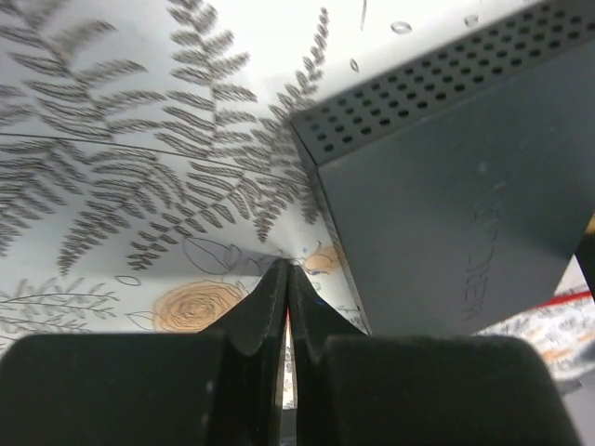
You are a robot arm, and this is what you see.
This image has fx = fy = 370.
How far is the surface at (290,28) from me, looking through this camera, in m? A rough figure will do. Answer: 0.09 m.
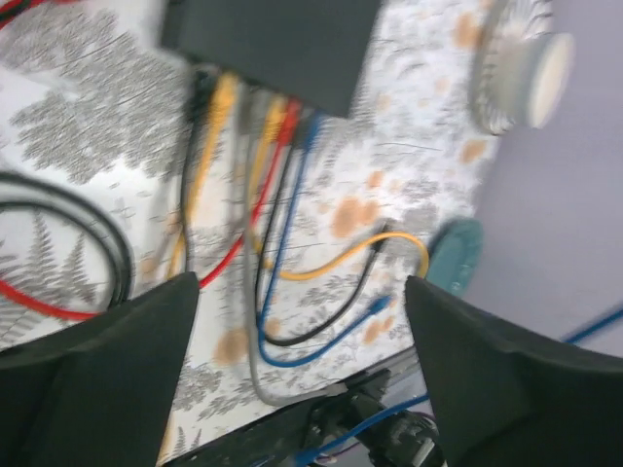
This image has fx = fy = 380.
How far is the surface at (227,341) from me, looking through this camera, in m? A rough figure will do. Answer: 0.34 m.
